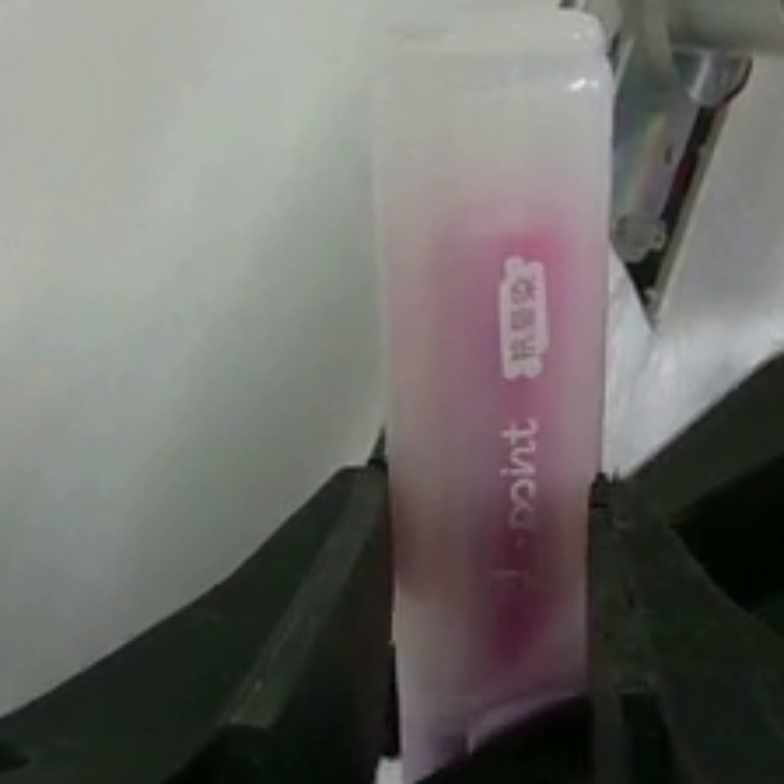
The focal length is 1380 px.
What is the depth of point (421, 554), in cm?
14.1
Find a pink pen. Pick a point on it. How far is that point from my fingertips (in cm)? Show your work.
Where the fingertips would meet: pixel (479, 505), depth ≈ 14.9 cm
Pink pen: pixel (495, 131), depth ≈ 12.3 cm
Forward = object depth - fingertip depth = 12.3 - 14.9 = -2.6 cm
Right of the fingertips ≈ 0.3 cm
Down from the fingertips ≈ -3.7 cm
Distance = √(forward² + right² + down²) = √((-2.6)² + 0.3² + (-3.7)²) = 4.5 cm
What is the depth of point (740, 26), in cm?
42.8
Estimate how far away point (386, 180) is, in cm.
12.8
